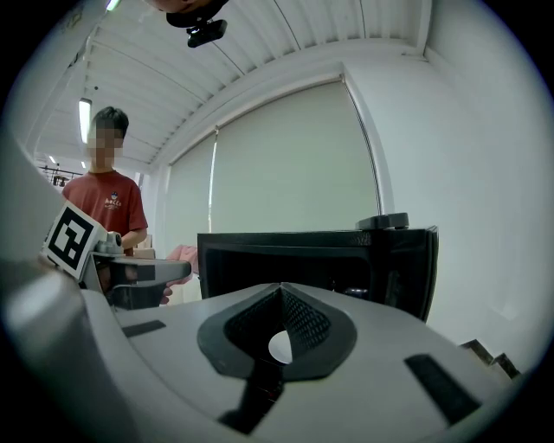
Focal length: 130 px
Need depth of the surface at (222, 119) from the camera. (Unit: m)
1.485 m
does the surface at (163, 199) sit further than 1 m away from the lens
Yes
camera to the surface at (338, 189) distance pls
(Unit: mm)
885 mm
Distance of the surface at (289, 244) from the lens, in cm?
17.2 cm
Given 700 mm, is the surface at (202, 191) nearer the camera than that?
No
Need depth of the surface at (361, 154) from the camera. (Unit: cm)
81.6 cm
